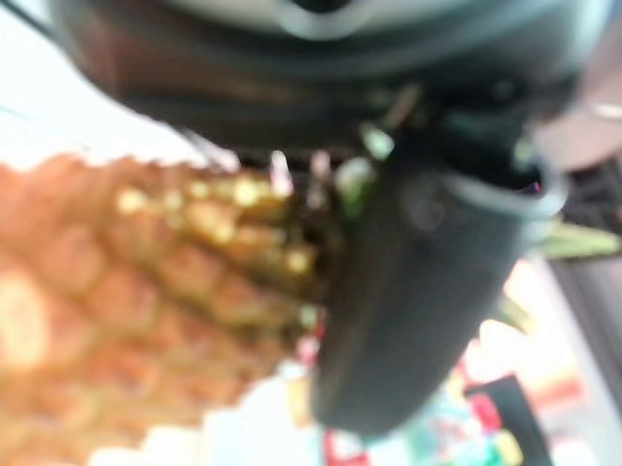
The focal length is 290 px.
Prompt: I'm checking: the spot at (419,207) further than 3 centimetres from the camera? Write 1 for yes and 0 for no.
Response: 1

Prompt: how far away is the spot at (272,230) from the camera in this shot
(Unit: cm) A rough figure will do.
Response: 10 centimetres

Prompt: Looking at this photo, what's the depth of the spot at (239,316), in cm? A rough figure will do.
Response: 9 centimetres

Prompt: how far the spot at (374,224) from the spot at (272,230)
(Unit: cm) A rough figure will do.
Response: 4 centimetres

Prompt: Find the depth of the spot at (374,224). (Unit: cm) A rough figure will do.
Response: 6 centimetres

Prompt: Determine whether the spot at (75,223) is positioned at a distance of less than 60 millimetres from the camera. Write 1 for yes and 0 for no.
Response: 0

